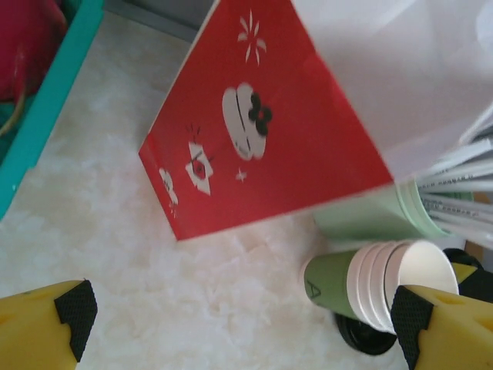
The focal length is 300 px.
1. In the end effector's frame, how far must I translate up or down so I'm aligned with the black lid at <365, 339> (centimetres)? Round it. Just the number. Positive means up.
-28
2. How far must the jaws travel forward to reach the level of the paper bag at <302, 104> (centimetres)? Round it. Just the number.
5
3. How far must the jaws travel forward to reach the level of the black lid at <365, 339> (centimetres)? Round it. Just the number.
20
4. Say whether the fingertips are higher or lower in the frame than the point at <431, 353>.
higher
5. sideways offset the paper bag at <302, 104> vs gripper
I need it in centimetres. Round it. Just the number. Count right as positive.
+2
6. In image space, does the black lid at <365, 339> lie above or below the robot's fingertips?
below
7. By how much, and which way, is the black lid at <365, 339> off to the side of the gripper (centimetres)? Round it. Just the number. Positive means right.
+16
